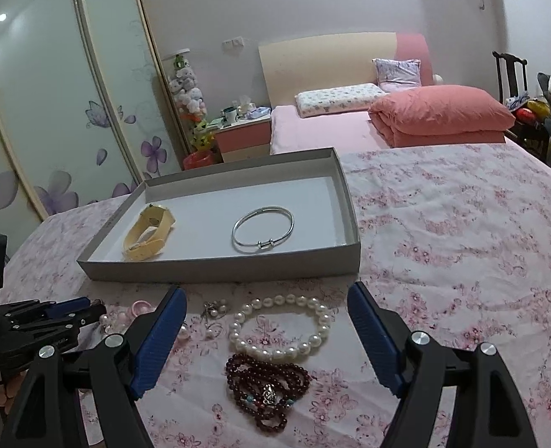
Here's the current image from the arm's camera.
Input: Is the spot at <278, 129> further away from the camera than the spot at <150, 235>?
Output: Yes
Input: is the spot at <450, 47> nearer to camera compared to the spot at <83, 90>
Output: No
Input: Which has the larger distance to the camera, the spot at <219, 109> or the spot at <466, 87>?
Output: The spot at <219, 109> is more distant.
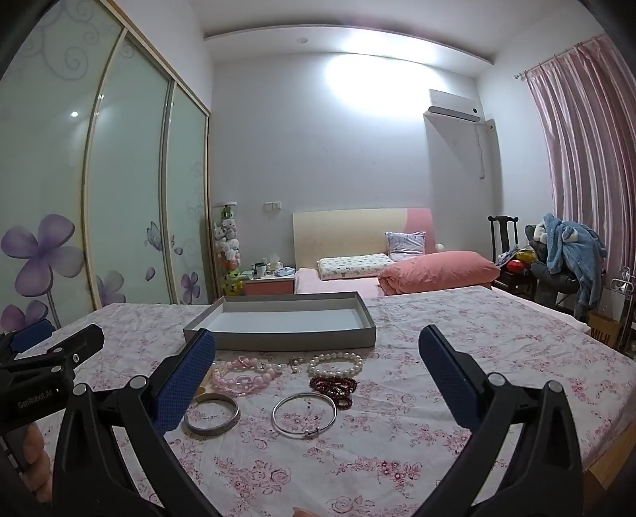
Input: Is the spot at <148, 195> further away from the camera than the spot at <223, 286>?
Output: No
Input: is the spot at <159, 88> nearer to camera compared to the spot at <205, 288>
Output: Yes
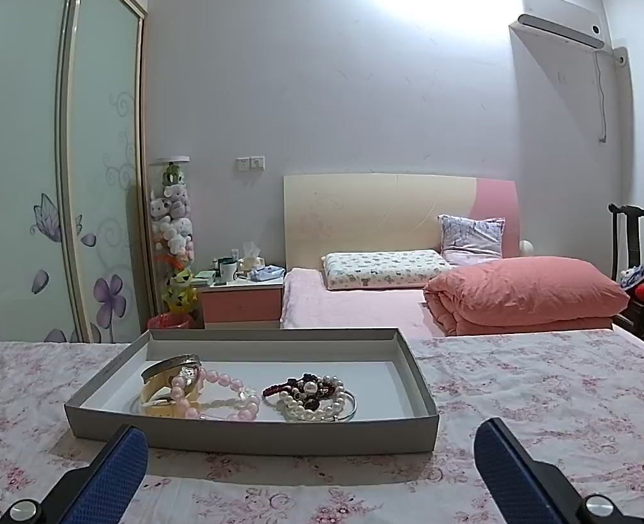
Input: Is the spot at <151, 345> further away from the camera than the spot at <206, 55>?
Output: No
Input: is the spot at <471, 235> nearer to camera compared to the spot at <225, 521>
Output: No
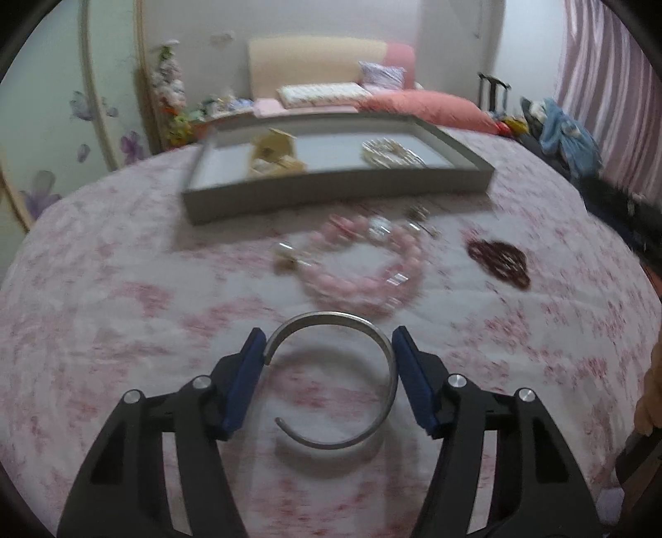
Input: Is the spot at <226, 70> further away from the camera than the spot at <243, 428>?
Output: Yes
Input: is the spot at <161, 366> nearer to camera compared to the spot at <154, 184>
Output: Yes
